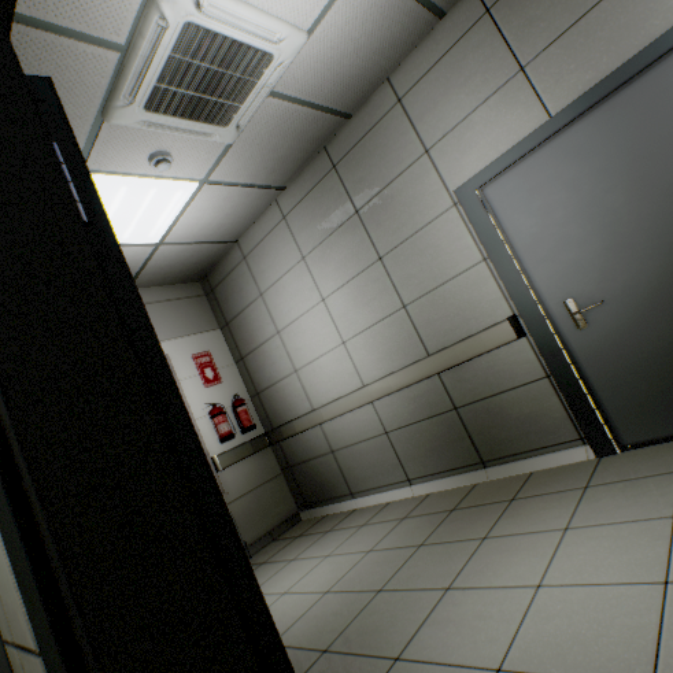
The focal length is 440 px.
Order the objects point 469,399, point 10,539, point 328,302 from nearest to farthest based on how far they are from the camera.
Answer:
1. point 10,539
2. point 469,399
3. point 328,302

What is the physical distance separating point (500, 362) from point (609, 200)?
1312mm

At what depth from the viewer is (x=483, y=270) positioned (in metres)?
3.38

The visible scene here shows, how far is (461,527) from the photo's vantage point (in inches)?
118

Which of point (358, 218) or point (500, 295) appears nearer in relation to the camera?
point (500, 295)

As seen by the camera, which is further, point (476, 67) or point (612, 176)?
point (476, 67)

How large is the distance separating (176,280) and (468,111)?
3771 mm

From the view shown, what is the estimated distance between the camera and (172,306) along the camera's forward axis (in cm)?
537

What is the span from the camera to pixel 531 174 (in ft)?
9.91

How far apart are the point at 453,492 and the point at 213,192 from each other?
3.39 metres

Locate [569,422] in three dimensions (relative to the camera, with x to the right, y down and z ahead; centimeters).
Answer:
(168, 63, 319)

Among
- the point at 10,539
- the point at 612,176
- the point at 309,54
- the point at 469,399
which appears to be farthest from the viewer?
the point at 469,399

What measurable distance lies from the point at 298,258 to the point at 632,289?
9.65 feet

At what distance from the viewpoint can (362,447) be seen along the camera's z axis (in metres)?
4.51

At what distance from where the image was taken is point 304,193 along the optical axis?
4.36m

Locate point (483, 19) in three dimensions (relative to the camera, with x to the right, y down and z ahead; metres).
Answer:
(1.01, -2.18, 3.05)

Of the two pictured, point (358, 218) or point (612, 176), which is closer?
point (612, 176)

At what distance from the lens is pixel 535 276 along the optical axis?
313 centimetres

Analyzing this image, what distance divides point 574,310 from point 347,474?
2833 millimetres

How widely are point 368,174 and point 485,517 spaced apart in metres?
2.88

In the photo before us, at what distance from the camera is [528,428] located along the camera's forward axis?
3.38 meters

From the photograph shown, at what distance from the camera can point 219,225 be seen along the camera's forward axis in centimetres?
459

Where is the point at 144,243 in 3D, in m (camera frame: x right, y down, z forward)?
(-1.87, -0.90, 4.26)
